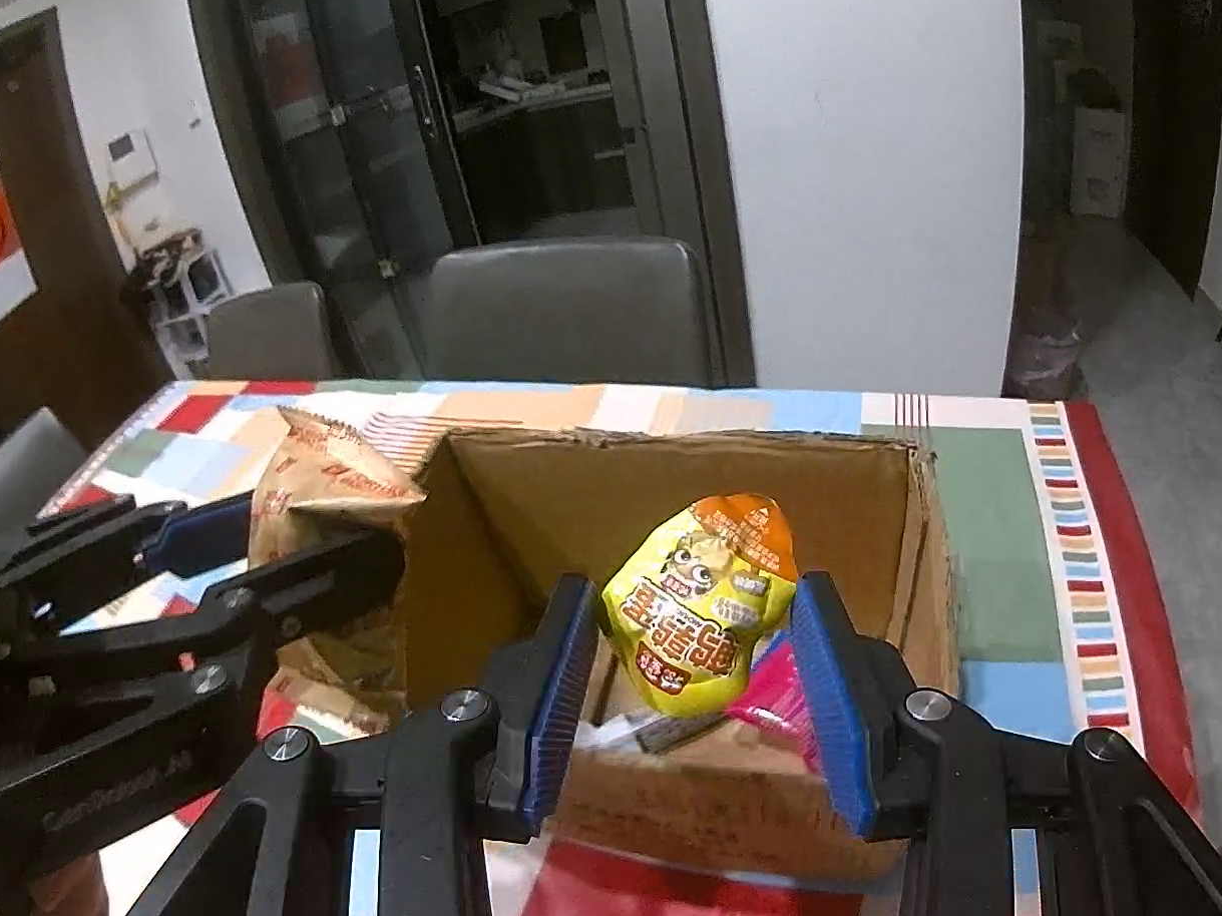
Q1. which way should the gold biscuit packet move sideways to be horizontally centered in the image? one word please.
A1. Right

Q2. Direction check: does moving the gold biscuit packet to the yellow snack pouch mean going left or right in the image?
A2. Right

Q3. Check this for me: is the yellow snack pouch wider than 4.3 cm?
A3. No

